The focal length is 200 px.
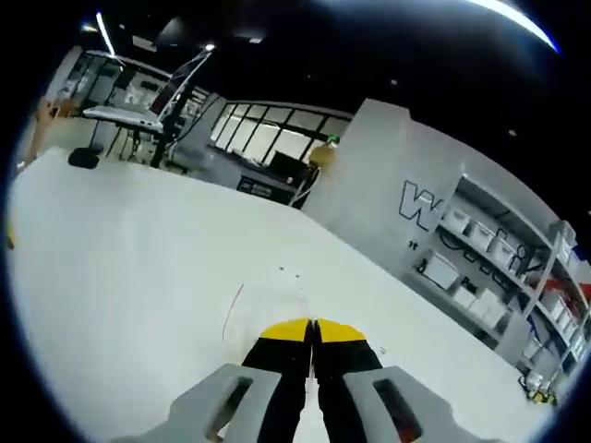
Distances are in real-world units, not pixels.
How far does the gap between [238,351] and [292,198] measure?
9.206 ft

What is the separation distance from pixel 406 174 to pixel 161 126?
9.343 ft

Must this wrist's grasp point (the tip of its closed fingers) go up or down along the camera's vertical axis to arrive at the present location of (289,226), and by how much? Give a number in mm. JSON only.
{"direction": "up", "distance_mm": 66}

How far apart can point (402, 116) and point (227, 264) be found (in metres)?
3.320

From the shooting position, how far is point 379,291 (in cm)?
52.5

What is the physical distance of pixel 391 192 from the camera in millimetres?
2575

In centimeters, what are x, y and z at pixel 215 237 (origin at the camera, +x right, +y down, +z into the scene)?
(-16.8, 1.5, 32.9)

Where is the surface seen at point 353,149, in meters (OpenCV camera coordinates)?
(0.729, -1.261, 2.836)

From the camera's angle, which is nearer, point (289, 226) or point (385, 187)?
point (289, 226)

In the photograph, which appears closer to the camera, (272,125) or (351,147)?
(351,147)

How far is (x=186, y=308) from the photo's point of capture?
0.160 meters

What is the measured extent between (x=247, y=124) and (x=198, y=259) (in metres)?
5.851

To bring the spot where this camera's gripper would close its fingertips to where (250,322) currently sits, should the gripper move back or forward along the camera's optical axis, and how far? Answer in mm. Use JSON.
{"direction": "forward", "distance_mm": 69}

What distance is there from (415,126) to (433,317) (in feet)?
9.630

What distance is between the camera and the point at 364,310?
0.364 m

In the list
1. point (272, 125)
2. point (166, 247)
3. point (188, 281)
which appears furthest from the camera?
point (272, 125)

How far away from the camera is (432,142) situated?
2.268 m

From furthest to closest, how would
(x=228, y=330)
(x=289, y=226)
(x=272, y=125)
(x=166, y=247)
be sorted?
(x=272, y=125) → (x=289, y=226) → (x=166, y=247) → (x=228, y=330)

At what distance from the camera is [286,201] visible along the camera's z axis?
9.316ft

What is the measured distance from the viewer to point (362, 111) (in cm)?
275.6

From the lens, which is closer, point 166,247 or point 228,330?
point 228,330

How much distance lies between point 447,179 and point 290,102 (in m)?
4.055

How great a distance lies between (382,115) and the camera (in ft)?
8.548

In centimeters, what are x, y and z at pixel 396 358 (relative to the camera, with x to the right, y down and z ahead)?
(14.8, 21.4, 24.5)

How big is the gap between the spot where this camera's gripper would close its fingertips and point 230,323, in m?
0.116

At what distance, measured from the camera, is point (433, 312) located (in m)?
0.593

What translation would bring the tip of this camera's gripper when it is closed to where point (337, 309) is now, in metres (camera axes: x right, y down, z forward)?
(0.043, 0.087, 0.194)
